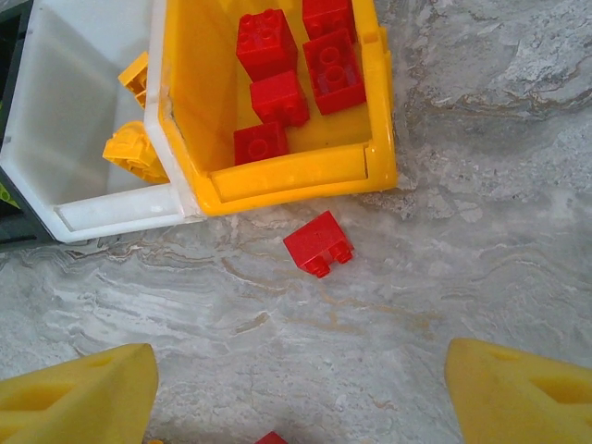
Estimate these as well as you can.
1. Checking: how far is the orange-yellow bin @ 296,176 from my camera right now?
It's 21 cm away.
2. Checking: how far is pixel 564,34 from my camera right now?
It's 22 cm away.
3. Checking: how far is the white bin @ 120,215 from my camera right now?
It's 24 cm away.
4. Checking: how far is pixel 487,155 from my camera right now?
It's 21 cm away.
